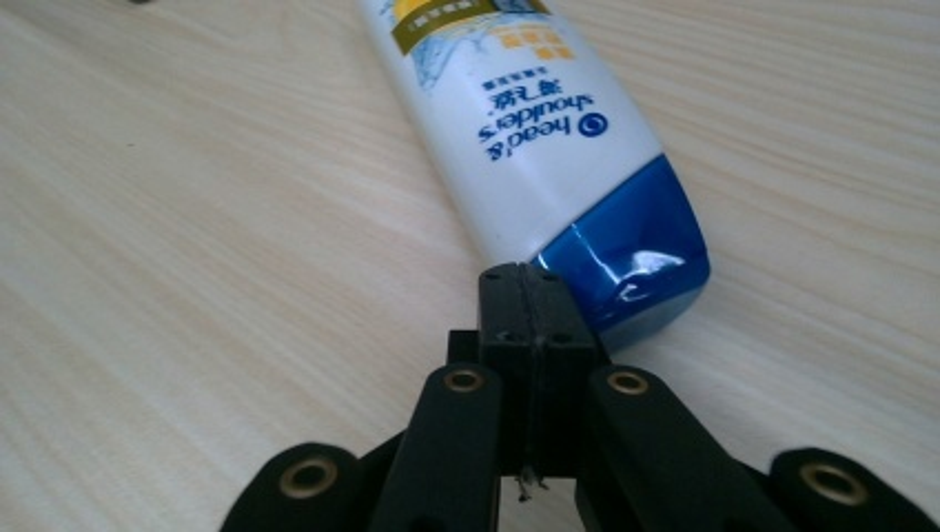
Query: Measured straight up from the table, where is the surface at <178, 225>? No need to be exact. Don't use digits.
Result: zero centimetres
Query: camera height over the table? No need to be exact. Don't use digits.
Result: thirteen centimetres
